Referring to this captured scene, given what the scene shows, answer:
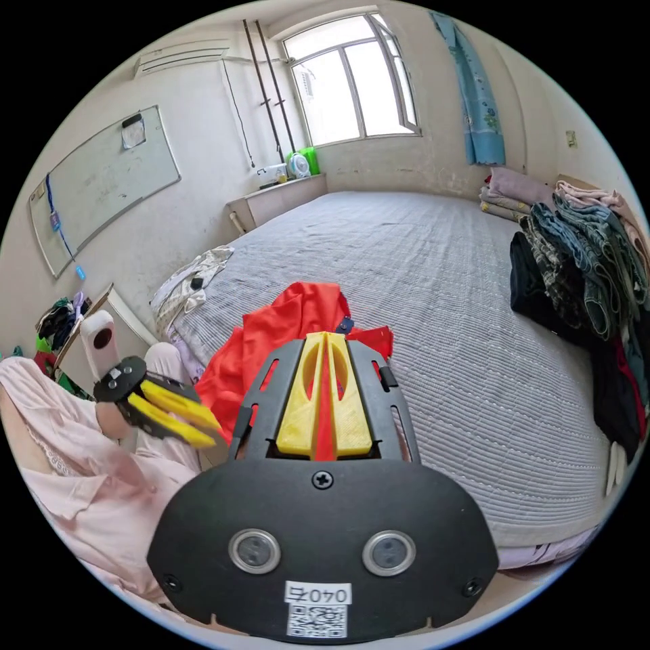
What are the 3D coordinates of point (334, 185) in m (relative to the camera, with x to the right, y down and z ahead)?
(0.100, -1.910, 2.052)

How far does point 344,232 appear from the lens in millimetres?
945

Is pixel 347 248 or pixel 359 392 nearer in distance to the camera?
pixel 359 392

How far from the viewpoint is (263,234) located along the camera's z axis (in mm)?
1216

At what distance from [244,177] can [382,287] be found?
84.52 inches

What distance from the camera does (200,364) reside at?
491mm

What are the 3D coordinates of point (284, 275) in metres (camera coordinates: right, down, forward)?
(-0.168, -0.228, 0.722)

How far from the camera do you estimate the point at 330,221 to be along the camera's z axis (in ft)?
3.72

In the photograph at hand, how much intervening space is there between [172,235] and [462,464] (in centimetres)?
225.9

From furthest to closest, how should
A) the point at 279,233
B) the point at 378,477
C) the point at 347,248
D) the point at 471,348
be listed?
the point at 279,233 → the point at 347,248 → the point at 471,348 → the point at 378,477

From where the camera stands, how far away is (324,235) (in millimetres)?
962

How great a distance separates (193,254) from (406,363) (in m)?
2.02

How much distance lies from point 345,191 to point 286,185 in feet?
2.62

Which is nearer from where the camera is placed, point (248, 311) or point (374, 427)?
point (374, 427)

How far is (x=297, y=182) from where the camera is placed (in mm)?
1749

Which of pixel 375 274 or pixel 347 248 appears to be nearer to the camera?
pixel 375 274

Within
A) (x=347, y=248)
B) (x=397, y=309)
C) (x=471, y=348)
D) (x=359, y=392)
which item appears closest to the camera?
(x=359, y=392)

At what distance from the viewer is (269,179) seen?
1679 mm

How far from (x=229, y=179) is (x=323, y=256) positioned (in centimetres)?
177.9

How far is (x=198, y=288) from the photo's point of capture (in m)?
0.77

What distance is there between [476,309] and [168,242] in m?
2.19

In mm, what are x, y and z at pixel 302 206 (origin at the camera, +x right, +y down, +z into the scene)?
(-244, -1281, 1677)

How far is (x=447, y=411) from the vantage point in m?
0.28
